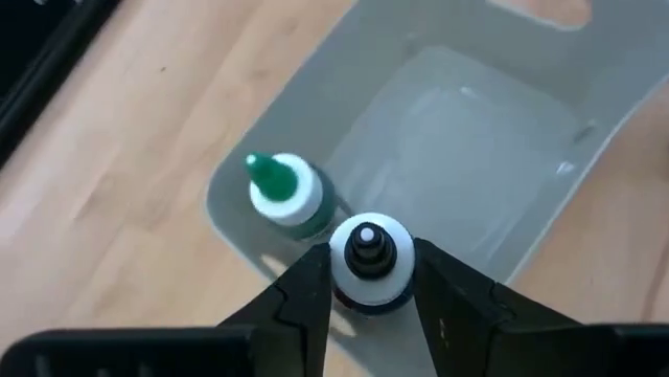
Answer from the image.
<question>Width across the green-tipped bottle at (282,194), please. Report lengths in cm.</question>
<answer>Close to 2.6 cm.</answer>
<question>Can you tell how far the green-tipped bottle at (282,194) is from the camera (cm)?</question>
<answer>About 12.4 cm from the camera.</answer>
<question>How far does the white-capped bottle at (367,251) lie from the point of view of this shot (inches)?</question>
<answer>Estimated at 3.6 in.</answer>
